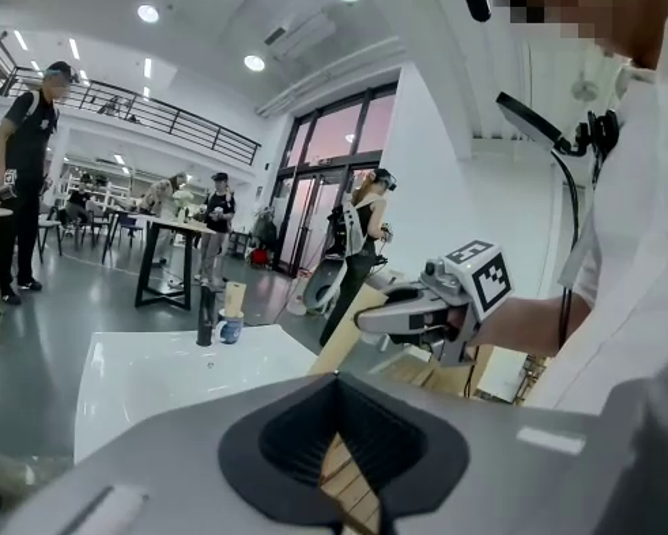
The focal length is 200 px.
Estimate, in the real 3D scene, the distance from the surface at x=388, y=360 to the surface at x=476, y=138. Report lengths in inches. 113.7 in
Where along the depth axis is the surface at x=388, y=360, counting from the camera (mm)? 1811 mm
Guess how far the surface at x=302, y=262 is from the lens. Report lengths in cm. 446.1 cm
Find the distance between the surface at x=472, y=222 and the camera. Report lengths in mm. 2146 mm
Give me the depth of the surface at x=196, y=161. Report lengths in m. 4.522 m
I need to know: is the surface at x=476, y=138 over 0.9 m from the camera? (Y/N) Y
